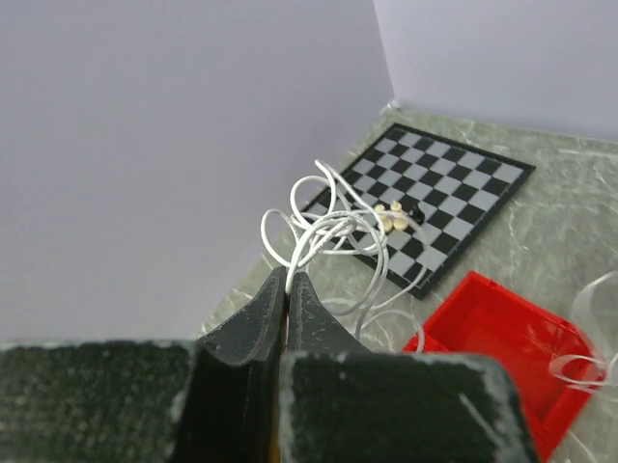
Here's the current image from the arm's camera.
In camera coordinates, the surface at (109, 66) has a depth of 18.8 inches.
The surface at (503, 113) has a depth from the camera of 30.5 inches.
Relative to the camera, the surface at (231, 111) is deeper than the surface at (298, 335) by 21.3 inches.
